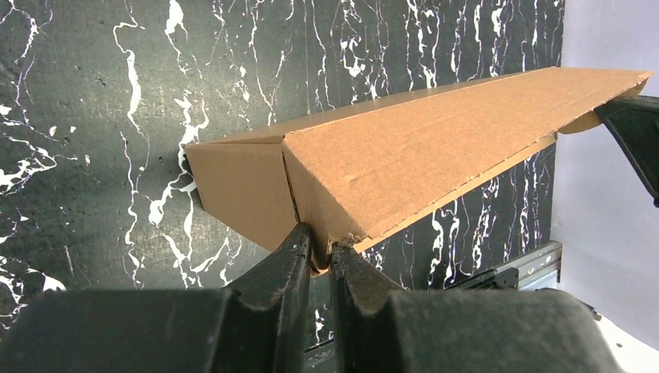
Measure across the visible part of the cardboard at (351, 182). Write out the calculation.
Actual size: about 30.5 cm
Edges: (216, 216), (599, 122)
Apparent size = sqrt((599 - 216)^2 + (216 - 122)^2) = 394 px
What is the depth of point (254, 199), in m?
0.184
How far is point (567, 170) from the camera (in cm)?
70.5
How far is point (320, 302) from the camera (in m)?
0.390
